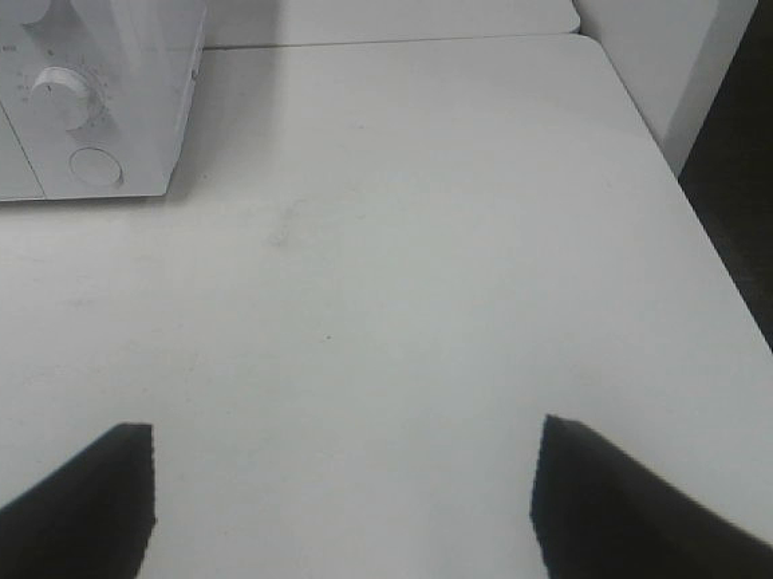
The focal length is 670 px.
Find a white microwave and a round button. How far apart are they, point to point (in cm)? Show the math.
White microwave: at (51, 99), depth ~ 43.4 cm
Round button: at (95, 166), depth ~ 49.6 cm
Difference in the image plane ~ 3.2 cm
Depth difference = 49.6 - 43.4 = 6.2 cm
Distance = sqrt(difference in the image plane**2 + depth difference**2) = sqrt(3.2**2 + 6.2**2) = 7.0 cm
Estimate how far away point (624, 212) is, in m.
0.516
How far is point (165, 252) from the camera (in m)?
0.502
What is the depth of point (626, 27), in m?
0.634
